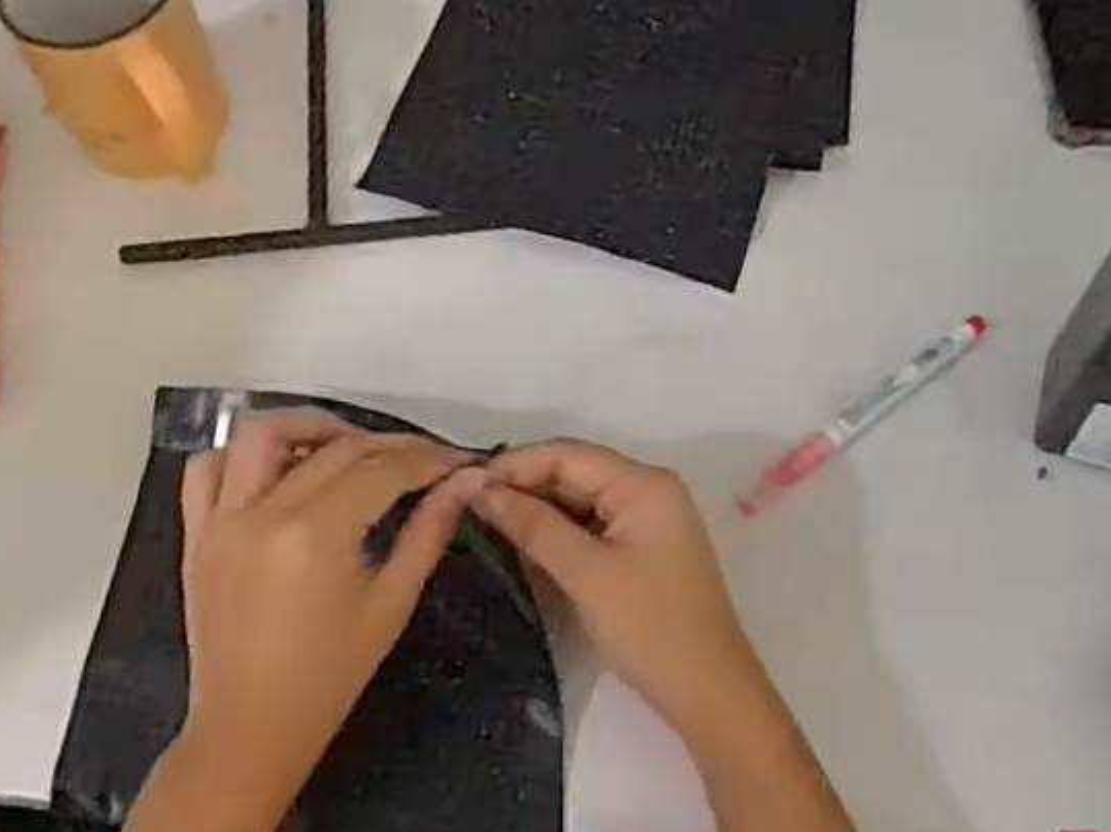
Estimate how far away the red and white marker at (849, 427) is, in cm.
52.3
